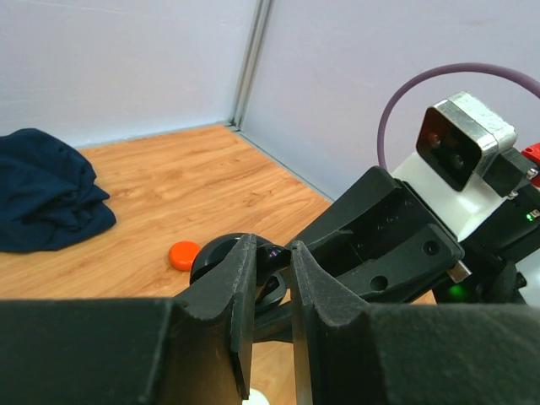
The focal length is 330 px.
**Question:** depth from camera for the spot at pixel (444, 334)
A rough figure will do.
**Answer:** The spot at pixel (444, 334) has a depth from the camera of 3cm.

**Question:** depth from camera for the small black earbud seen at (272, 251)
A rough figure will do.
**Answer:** The small black earbud seen at (272, 251) has a depth from the camera of 14cm.

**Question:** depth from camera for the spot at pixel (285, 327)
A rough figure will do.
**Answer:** The spot at pixel (285, 327) has a depth from the camera of 18cm.

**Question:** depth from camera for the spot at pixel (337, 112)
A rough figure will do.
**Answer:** The spot at pixel (337, 112) has a depth from the camera of 76cm.

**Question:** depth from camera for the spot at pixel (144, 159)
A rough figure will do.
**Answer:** The spot at pixel (144, 159) has a depth from the camera of 66cm.

